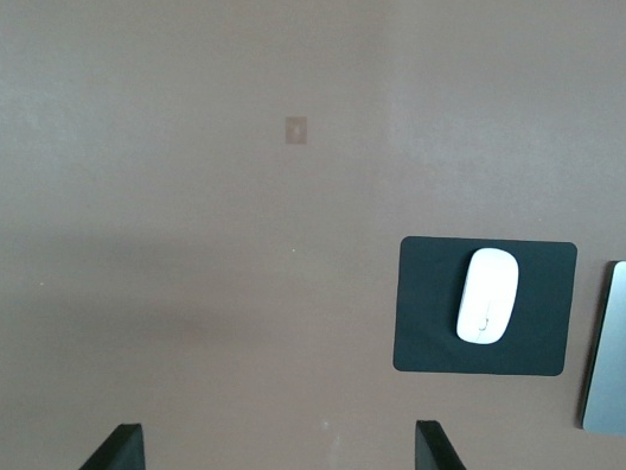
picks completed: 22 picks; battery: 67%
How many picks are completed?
22 picks are completed.

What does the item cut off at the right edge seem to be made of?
It seems to be made of silvery-grey metal.

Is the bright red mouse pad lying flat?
The mouse pad is lying flat, but it is very dark, almost black, not bright red.

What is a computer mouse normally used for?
It is used to move a pointer and click on things on a computer screen.

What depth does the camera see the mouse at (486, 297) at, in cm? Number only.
52.4

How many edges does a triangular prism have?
A triangular prism has nine edges.

